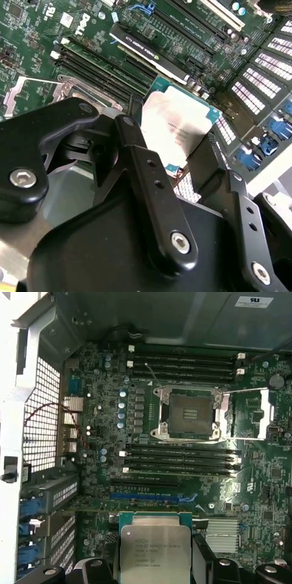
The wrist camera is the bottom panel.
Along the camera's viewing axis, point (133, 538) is 5.6 inches out.
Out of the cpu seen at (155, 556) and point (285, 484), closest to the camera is the cpu seen at (155, 556).
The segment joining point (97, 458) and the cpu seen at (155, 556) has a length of 8.0 inches.
